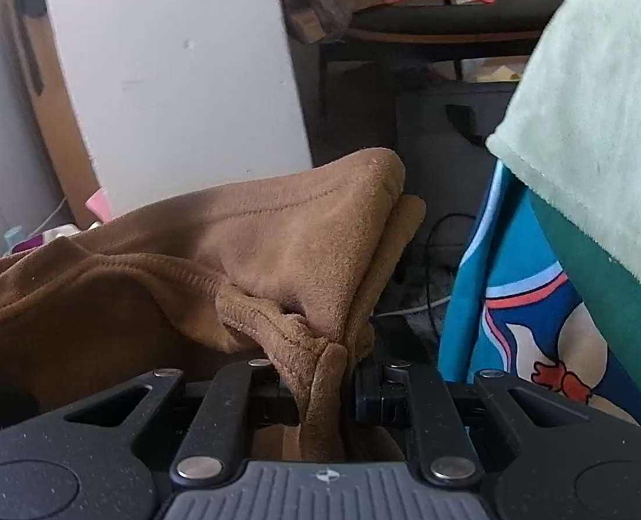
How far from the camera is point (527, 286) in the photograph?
24.2cm

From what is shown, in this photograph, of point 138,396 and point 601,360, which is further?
point 601,360

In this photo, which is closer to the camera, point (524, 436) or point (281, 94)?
point (524, 436)

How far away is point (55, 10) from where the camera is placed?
33.0 cm

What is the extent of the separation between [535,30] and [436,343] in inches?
18.53

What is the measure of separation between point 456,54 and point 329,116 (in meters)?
0.39

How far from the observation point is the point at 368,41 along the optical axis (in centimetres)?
48.8

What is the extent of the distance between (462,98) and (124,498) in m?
0.66

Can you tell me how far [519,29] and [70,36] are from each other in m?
0.57

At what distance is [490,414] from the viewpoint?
7.4cm

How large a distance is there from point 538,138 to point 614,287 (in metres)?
0.09

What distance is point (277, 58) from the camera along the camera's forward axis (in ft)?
1.30

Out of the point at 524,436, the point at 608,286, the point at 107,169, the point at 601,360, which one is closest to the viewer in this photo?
the point at 524,436

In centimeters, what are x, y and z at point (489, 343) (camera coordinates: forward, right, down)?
(30.3, 12.6, 6.3)

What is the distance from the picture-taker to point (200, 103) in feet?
1.34

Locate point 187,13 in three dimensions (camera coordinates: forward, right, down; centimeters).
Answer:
(35.9, -13.1, -23.8)

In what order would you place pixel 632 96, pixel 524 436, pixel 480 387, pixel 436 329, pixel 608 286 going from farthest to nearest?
pixel 436 329 > pixel 608 286 > pixel 632 96 > pixel 480 387 > pixel 524 436

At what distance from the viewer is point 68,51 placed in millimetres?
356

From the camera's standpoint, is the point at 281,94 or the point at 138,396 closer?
the point at 138,396

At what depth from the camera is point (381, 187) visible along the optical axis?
0.12 metres

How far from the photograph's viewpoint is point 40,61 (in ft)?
1.95

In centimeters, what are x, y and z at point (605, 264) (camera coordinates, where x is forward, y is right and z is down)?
(15.1, 11.7, 0.3)

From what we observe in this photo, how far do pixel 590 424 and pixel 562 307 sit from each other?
16.7cm
